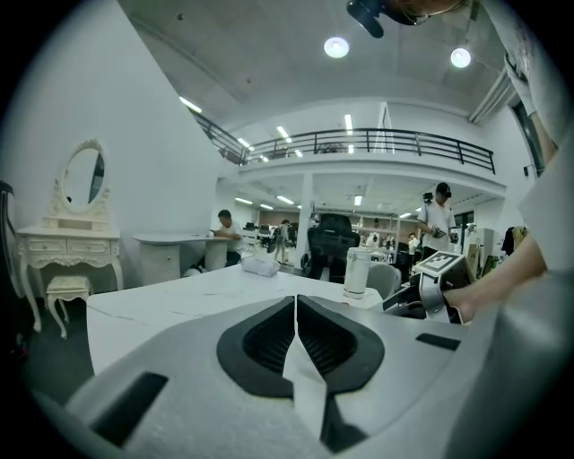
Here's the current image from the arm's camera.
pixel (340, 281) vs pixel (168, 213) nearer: pixel (340, 281)
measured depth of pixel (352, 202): 4.85 m
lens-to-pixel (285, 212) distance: 6.98 m
